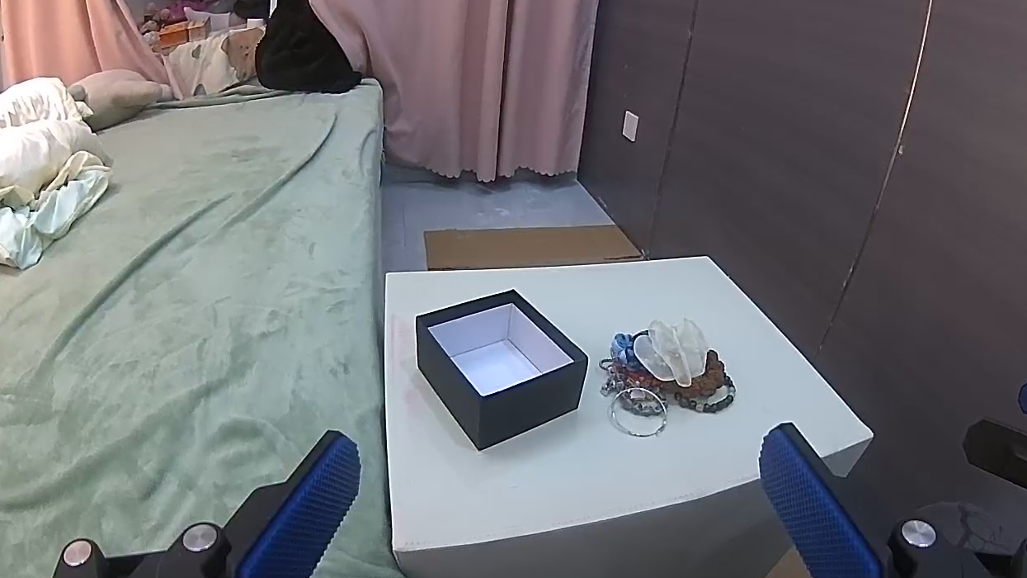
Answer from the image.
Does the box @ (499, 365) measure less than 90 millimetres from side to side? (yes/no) No
